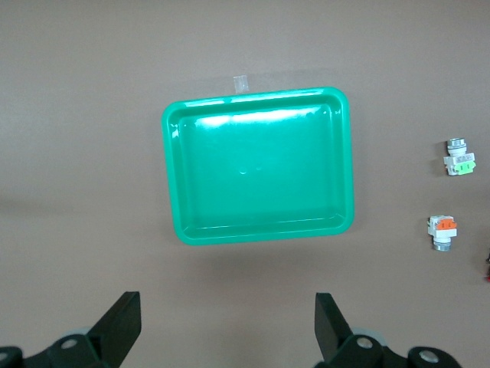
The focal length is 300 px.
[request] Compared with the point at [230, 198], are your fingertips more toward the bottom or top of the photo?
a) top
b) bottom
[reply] b)
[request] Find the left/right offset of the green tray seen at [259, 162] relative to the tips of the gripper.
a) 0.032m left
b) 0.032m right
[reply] b)
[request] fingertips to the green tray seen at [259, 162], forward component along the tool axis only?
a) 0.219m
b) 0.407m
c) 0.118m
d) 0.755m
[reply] b)
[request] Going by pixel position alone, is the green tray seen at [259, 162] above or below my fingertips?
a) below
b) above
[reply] b)
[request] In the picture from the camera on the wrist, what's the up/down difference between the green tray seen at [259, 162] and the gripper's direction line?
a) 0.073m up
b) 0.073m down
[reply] a)
